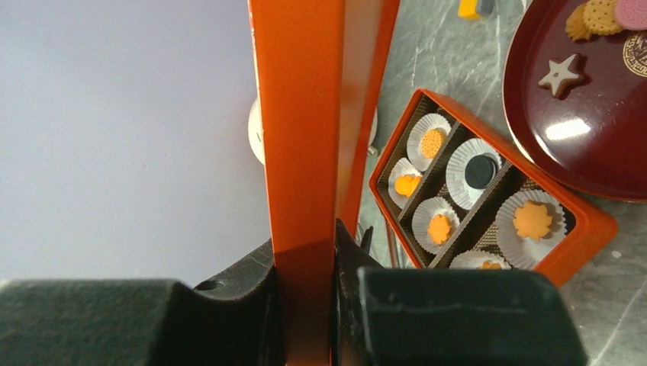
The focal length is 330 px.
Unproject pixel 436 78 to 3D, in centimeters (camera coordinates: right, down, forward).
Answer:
(18.6, -18.0, 57.5)

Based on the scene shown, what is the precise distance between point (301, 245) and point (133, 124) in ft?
2.48

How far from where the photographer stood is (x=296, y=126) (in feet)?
0.22

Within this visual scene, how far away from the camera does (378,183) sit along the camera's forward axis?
613mm

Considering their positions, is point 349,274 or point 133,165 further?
point 133,165

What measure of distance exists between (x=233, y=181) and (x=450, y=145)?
0.51 meters

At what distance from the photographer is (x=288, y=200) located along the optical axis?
3.05 inches

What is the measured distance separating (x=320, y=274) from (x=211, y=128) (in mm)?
748

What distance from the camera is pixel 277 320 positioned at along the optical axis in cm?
7.4

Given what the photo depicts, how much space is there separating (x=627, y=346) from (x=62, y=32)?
986mm

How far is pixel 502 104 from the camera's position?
1.458 feet

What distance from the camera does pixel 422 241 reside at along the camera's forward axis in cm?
51.3

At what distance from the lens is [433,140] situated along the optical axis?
535mm

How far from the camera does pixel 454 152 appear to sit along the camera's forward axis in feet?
1.56

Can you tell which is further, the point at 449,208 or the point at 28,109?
the point at 28,109

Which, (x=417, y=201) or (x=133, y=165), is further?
(x=133, y=165)

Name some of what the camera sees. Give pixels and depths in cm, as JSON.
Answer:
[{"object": "orange box", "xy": [587, 229], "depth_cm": 28.7}, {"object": "pleated white paper cup", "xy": [456, 177], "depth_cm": 47.5}]

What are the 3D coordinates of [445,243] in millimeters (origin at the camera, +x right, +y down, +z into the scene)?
(159, 85, 452)
